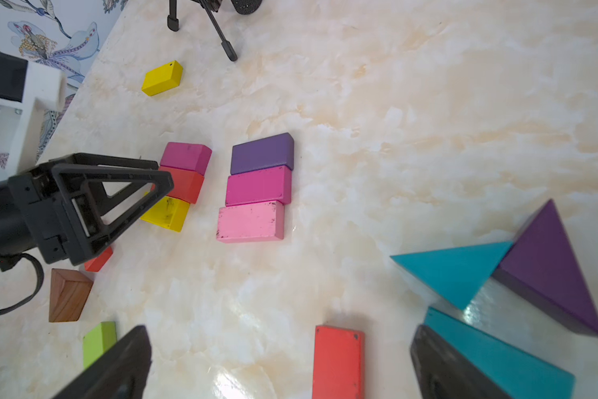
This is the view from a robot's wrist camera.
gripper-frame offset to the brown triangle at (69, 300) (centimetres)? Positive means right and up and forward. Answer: [-23.8, -14.8, 15.3]
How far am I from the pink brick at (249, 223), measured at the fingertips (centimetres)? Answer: 13.7
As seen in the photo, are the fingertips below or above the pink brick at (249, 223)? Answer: below
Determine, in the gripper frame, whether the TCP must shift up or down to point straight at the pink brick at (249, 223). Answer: down
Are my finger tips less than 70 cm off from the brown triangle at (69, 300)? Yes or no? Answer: yes
